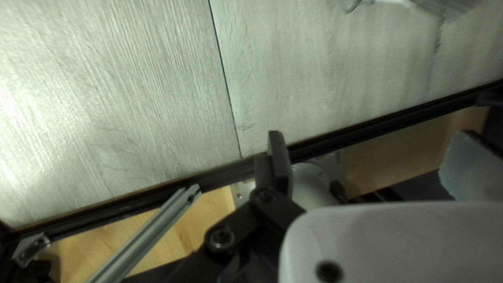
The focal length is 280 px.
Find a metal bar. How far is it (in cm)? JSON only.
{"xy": [114, 270], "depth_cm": 28.9}
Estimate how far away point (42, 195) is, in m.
0.343
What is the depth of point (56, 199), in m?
0.351
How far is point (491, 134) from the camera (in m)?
0.528
